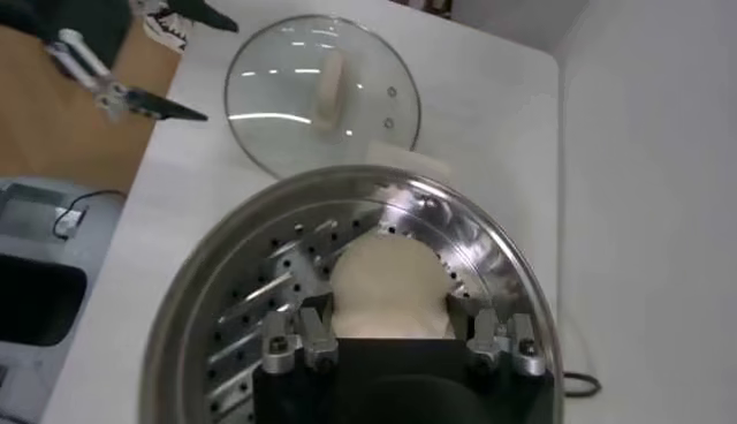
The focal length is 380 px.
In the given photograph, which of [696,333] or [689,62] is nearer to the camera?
[696,333]

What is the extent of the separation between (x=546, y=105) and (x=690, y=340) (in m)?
0.409

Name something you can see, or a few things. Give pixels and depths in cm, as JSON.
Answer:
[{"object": "gripped bun", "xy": [388, 290], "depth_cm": 22.8}]

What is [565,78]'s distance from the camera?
655 mm

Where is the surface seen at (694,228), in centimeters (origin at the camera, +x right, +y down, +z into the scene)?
(32.8, 1.5, 38.0)

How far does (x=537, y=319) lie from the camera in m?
0.289

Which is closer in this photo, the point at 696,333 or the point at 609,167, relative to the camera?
the point at 696,333

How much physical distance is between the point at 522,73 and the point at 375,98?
27.2cm

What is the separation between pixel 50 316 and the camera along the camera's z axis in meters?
0.788

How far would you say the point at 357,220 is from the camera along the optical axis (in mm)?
340

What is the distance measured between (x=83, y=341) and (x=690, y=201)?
664mm

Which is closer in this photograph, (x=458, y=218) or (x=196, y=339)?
(x=196, y=339)

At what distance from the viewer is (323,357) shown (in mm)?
139

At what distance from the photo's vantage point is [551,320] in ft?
0.954

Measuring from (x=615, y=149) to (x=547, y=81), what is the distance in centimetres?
20.0

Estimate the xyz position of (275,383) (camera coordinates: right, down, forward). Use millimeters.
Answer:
(-34, 59, 131)

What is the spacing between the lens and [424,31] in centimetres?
62.1

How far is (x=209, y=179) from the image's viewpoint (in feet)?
1.571
